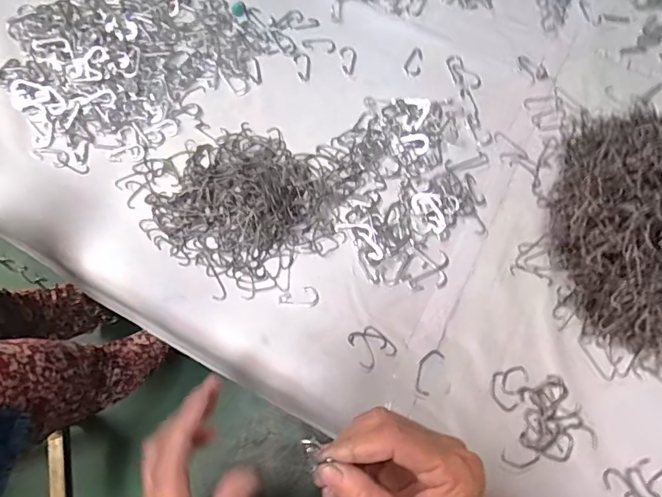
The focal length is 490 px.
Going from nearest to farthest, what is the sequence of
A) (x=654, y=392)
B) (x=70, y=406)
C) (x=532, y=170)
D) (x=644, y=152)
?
(x=644, y=152) → (x=654, y=392) → (x=532, y=170) → (x=70, y=406)

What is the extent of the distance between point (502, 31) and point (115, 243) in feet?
1.524

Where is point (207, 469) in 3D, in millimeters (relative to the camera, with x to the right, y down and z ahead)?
(-276, 494, 1092)

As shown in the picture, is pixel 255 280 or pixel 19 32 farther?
pixel 19 32

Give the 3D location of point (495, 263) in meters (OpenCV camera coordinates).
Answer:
(0.156, 0.014, 0.466)

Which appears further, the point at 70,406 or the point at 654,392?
the point at 70,406

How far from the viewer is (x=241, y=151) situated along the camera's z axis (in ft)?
1.593

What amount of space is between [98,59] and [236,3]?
161 millimetres

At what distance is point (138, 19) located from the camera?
524mm

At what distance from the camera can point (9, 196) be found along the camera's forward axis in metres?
0.457

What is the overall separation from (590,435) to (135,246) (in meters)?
0.430

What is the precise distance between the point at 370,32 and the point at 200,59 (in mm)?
189

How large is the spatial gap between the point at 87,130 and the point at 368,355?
0.353 m

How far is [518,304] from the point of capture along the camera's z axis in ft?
1.485

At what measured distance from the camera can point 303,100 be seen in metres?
0.516

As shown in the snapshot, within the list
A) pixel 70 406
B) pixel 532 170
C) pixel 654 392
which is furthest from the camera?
pixel 70 406

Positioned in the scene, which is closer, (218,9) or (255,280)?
(255,280)

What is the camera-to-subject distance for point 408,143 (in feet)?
1.628

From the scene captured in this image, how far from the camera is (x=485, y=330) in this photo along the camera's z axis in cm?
44.3

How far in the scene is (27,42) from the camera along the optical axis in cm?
50.8

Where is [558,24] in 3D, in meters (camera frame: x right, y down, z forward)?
(0.255, -0.251, 0.552)

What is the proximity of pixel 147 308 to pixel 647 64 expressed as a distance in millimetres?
582

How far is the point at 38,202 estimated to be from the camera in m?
0.458
